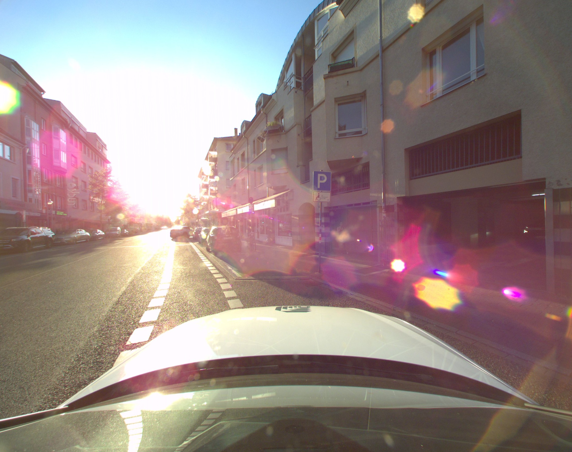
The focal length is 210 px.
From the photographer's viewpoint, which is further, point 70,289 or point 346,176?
point 346,176

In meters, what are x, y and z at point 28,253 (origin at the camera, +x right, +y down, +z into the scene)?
(-17.40, 1.92, 14.26)

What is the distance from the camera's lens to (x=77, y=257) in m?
11.4

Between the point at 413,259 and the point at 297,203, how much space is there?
711 cm

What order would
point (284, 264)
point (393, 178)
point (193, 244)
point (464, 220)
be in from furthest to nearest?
point (193, 244)
point (464, 220)
point (284, 264)
point (393, 178)

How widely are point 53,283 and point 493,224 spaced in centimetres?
1753

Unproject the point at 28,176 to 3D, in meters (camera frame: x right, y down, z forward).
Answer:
(-26.76, -4.92, 21.88)

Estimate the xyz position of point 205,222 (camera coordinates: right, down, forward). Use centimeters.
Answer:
(-2112, -57, 5369)

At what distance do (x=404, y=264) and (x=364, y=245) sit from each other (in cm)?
310

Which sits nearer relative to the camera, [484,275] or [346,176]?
[484,275]

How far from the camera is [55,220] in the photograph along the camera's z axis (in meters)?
24.2

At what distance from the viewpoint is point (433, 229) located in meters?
11.0

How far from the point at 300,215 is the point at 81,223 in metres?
40.3

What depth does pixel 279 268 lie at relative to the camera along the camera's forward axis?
7686mm

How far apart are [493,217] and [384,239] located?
25.0ft

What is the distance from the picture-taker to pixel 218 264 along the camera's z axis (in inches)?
359

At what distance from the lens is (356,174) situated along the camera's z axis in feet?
34.3

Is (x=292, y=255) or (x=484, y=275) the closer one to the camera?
(x=484, y=275)

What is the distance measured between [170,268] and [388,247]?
8019 millimetres

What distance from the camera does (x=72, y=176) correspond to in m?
31.6

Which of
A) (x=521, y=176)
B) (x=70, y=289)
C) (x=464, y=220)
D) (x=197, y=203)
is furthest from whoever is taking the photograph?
(x=197, y=203)

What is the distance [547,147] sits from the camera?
425 cm

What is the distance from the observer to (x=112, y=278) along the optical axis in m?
6.52
